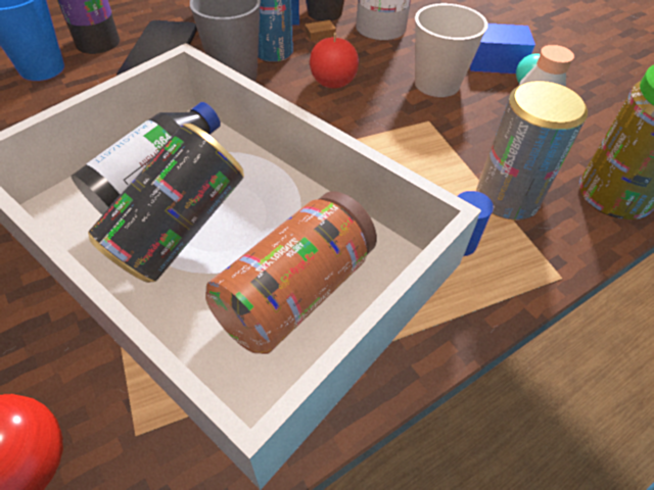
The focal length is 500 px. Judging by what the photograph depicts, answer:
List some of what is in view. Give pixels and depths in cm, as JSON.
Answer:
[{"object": "can", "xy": [167, 204], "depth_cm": 38.0}, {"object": "block", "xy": [503, 48], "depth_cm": 64.8}, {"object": "cup", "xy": [446, 53], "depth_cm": 58.0}]

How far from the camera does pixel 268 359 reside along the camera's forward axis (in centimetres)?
39.8

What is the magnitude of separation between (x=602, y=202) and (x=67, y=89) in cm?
63.8

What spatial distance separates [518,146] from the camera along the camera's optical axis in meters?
0.435

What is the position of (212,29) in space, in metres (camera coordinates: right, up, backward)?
(-0.131, 0.246, -0.564)

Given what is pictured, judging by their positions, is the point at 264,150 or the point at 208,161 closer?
the point at 208,161

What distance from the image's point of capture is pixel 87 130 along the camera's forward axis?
0.509 metres

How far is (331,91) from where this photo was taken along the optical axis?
63.8 centimetres

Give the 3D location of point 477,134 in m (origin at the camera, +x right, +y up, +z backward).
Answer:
(0.180, 0.132, -0.590)

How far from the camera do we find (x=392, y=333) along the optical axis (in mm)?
400

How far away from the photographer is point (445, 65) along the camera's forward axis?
0.594m

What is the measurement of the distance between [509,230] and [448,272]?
0.327ft

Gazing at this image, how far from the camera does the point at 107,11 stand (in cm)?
65.9

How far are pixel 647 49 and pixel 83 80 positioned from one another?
2.592 feet

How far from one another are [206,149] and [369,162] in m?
0.146

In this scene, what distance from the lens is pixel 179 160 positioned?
0.383 meters

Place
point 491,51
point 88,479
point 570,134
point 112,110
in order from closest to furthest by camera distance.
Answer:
point 88,479 < point 570,134 < point 112,110 < point 491,51
